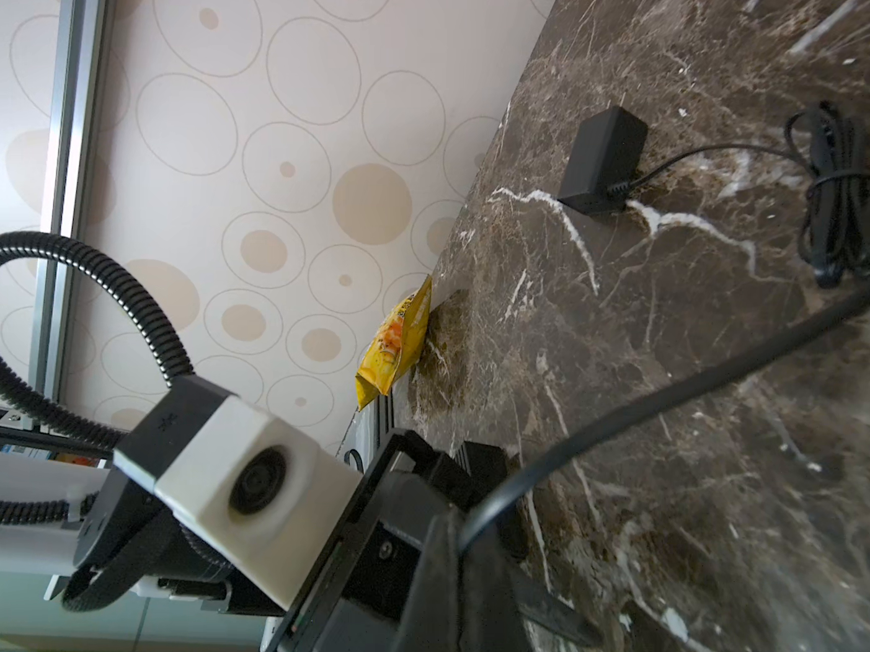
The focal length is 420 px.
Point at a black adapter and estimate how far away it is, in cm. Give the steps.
Position in the image: (611, 134)
Opposite edges: (571, 150), (634, 170)
Size in pixels = √((634 - 571)² + (170 - 150)²) = 66 px
Actual size ≈ 3.7 cm
Distance from the camera = focal length · actual size / size in pixels = 420 · 3.7 / 66 = 23.5 cm
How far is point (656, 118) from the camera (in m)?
0.234
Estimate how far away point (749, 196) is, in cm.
16.8
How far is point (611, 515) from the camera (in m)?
0.182
